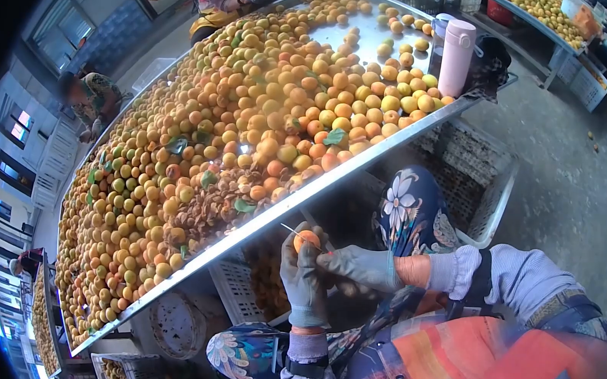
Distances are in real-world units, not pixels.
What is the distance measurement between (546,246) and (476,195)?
46.4 cm

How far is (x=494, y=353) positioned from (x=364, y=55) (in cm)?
76.7

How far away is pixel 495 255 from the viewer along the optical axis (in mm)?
224

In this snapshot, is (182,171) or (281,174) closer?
(281,174)

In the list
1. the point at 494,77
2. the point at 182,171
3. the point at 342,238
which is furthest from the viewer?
the point at 342,238

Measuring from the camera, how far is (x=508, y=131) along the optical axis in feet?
2.457

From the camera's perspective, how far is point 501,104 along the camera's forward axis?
2.805ft

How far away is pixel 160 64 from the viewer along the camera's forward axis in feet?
4.865

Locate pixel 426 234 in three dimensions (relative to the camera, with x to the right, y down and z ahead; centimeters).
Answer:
(21.7, 7.9, 37.1)

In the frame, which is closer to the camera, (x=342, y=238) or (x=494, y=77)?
(x=494, y=77)

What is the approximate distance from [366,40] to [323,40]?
0.157 m

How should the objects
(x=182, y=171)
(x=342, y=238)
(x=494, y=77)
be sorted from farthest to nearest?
1. (x=342, y=238)
2. (x=182, y=171)
3. (x=494, y=77)

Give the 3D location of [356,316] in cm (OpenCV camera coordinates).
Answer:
(20.5, 51.0, 82.7)

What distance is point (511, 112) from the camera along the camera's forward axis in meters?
0.820

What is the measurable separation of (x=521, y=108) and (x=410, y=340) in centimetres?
138.2

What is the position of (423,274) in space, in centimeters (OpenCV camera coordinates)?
(15.7, 11.2, 26.8)

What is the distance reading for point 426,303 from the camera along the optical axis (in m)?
0.324

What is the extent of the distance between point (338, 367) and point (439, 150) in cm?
82.0

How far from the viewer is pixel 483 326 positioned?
0.544 feet

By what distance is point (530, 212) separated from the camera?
0.629m

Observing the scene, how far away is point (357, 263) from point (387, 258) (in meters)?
0.041

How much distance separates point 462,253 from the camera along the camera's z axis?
10.01 inches
